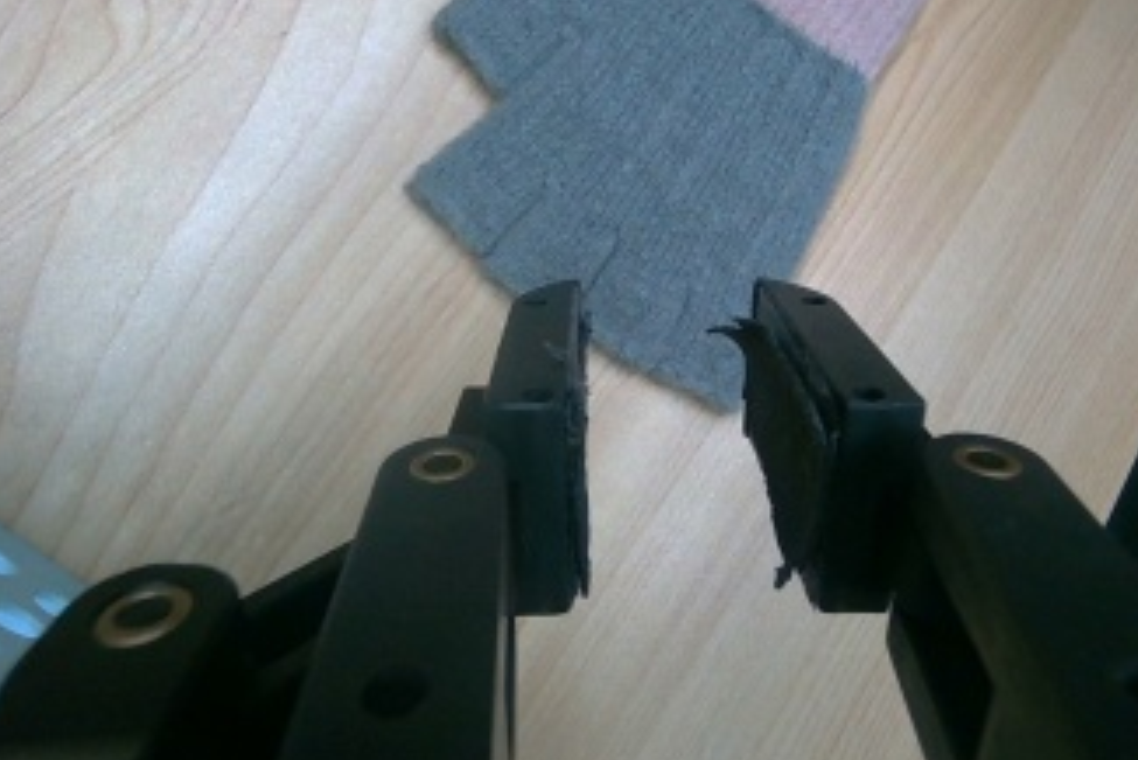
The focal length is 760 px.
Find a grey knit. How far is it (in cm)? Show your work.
Position in the image: (639, 176)
Edge pixels: (485, 73), (811, 226)
Apparent size = √((811 − 485)² + (226 − 73)²) = 360 px
Physical size ≈ 9.2 cm
Distance = focal length × physical size ÷ apparent size = 760 × 9.2 ÷ 360 = 19.4 cm
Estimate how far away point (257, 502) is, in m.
0.164
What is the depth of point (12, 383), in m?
0.157
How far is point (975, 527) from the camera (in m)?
0.066
